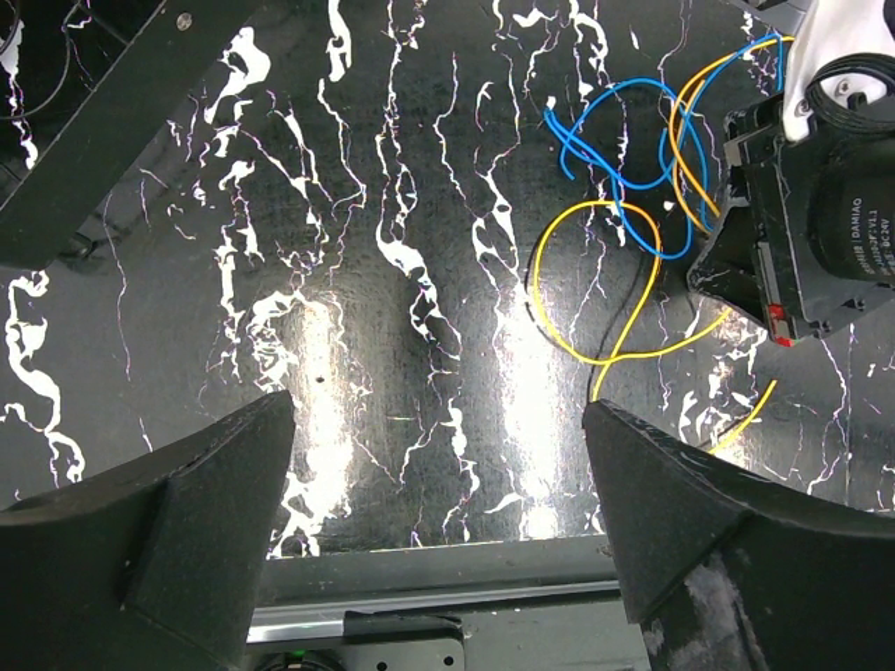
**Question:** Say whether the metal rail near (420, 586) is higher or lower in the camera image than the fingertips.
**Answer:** Lower

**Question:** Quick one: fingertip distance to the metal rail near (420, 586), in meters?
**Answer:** About 0.233 m

